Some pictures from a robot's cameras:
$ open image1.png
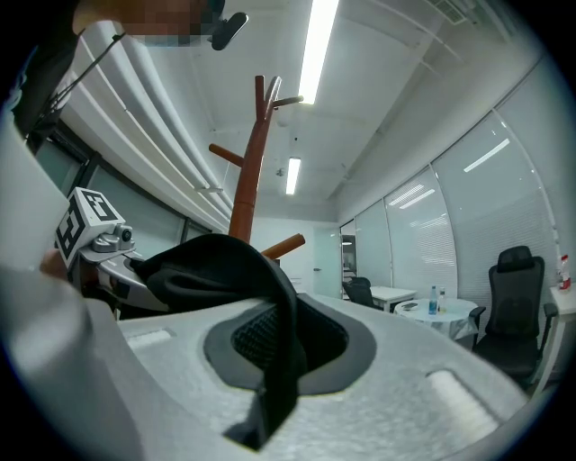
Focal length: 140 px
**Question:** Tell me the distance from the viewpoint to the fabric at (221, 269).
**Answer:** Approximately 0.10 meters.

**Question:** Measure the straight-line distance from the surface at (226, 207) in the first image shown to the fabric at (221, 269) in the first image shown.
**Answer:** Approximately 2.58 meters.

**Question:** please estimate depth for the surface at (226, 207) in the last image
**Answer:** Approximately 2.39 meters.

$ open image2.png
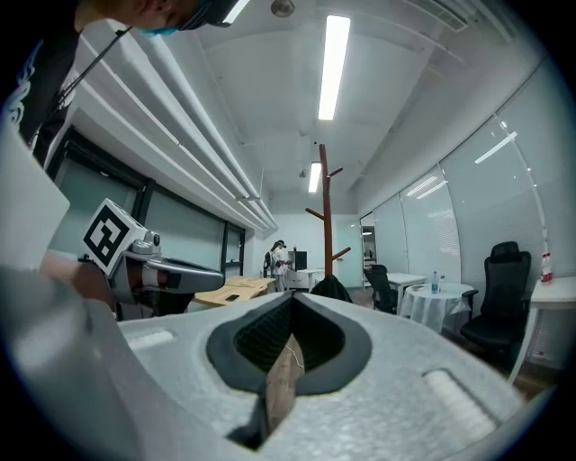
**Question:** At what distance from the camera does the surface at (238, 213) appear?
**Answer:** Approximately 2.67 meters.

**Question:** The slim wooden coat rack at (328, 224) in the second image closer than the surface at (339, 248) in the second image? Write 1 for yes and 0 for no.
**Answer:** 1

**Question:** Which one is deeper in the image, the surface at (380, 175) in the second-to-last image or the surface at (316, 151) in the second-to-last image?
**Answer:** The surface at (316, 151) in the second-to-last image.

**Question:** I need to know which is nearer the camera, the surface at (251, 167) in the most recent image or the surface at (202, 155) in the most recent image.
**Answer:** The surface at (202, 155) in the most recent image.

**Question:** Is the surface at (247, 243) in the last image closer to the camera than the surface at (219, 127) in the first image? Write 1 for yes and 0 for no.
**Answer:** 0

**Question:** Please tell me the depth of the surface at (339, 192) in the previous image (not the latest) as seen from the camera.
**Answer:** Approximately 3.99 meters.

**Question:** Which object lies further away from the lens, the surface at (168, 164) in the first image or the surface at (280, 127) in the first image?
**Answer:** The surface at (280, 127) in the first image.

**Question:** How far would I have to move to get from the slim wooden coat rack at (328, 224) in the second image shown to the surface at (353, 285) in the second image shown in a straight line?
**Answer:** Approximately 4.46 meters.

